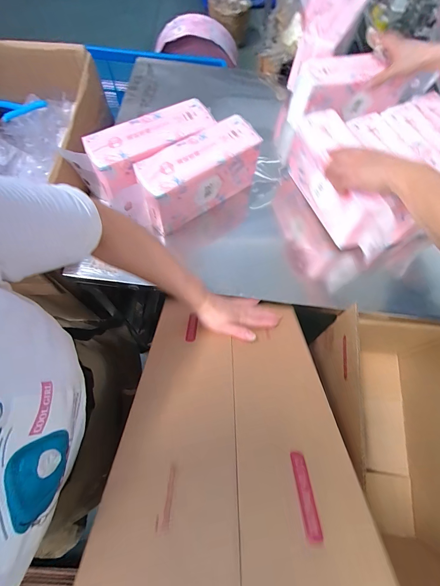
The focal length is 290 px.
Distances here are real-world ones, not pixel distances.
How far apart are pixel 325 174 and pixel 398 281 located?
62.3 cm

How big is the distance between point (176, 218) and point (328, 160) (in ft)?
1.035

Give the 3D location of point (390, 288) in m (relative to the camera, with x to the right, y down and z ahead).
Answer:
(0.598, -0.015, 1.021)

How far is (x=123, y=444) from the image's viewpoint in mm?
322

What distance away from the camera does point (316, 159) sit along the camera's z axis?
0.582 meters

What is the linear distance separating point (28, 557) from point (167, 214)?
1.643 ft

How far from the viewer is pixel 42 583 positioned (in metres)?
0.844

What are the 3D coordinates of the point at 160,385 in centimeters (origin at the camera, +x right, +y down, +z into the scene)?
(-8.1, 12.6, 39.2)

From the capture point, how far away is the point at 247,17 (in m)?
2.158

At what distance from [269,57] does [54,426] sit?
3.374ft

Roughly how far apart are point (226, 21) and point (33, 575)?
3.134 meters

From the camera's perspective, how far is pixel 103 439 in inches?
20.58

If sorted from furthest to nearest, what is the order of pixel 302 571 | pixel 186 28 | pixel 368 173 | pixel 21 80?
pixel 186 28, pixel 21 80, pixel 368 173, pixel 302 571

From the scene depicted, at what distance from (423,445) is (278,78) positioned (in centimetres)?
107.1

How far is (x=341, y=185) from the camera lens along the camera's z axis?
0.535 meters

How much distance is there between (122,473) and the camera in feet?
0.987

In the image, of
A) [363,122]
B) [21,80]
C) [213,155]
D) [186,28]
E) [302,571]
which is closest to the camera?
[302,571]

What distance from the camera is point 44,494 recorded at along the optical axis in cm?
25.2

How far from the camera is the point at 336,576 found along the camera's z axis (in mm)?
229

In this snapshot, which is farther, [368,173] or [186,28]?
[186,28]

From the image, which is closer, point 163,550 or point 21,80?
point 163,550

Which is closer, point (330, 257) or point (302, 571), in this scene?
point (302, 571)

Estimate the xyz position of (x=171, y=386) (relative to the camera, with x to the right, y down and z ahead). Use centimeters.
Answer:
(-6.5, 12.7, 39.2)
